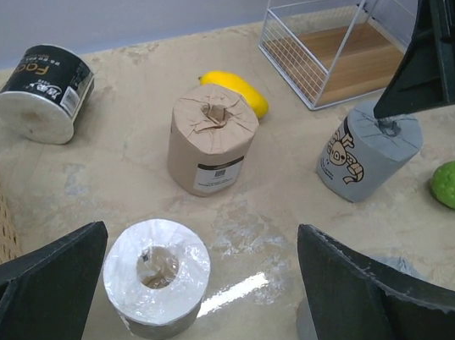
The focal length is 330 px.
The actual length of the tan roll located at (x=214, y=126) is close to 5.7 in.
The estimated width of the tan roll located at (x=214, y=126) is 3.8 in.
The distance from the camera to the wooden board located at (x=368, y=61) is 26.8 in.
